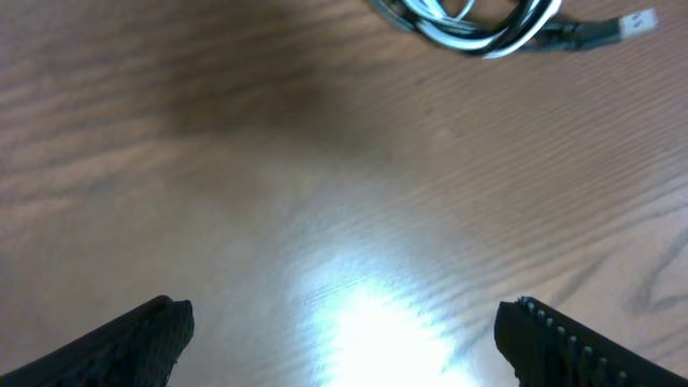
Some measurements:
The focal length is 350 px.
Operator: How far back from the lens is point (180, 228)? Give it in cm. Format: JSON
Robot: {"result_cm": 20.7}
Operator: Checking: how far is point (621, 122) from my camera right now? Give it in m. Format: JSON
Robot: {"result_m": 0.243}
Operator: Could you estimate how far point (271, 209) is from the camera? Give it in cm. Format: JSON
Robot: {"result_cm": 21.3}
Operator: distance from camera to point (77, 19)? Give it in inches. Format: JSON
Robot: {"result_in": 7.6}
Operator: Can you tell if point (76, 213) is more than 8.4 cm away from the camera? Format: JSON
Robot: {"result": true}
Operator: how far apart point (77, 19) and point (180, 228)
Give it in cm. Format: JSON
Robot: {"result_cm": 13.0}
